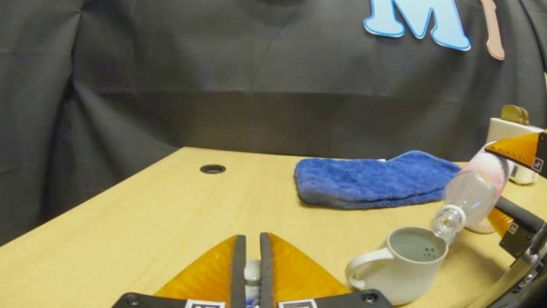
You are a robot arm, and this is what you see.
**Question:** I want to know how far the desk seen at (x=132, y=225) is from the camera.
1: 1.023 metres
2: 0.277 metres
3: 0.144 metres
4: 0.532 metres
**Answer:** 2

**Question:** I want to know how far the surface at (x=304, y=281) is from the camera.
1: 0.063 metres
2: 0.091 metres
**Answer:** 2

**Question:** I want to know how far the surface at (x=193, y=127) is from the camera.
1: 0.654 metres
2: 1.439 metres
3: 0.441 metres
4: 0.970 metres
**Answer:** 1

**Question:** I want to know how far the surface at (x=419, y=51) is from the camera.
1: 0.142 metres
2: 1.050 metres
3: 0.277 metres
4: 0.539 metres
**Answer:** 4

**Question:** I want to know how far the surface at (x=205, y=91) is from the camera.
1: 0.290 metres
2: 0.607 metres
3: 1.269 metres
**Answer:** 2

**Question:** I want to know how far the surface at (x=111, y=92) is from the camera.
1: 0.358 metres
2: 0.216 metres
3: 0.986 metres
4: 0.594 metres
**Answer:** 4

